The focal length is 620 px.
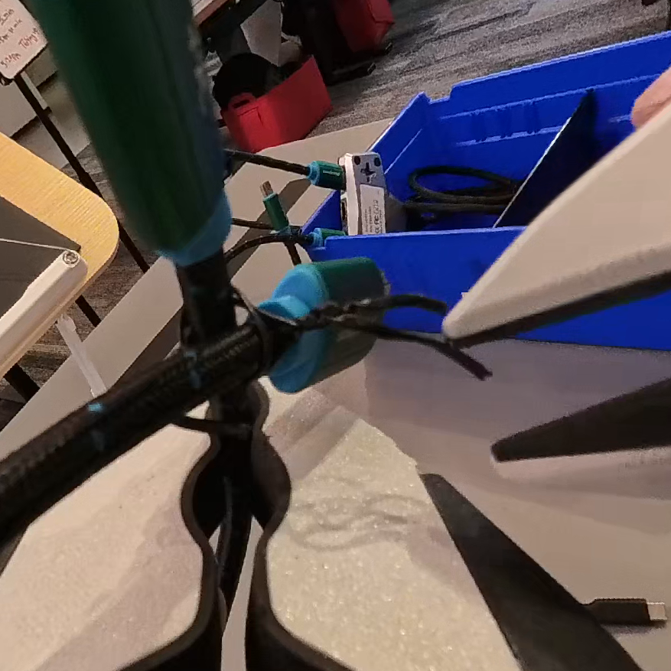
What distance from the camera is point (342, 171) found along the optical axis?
1.705 feet

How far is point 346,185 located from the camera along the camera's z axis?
1.715 feet

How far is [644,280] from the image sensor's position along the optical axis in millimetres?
73

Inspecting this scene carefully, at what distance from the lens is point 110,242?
0.500m

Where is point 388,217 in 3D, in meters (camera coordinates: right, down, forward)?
(0.038, -0.093, 0.544)

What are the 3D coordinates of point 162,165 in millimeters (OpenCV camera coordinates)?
(-16, -15, 57)

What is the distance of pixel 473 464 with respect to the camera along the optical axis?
396mm

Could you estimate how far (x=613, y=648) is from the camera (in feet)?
0.230

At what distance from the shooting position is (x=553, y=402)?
0.411 metres

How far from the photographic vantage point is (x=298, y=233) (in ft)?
1.601

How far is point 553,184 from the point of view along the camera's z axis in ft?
1.646
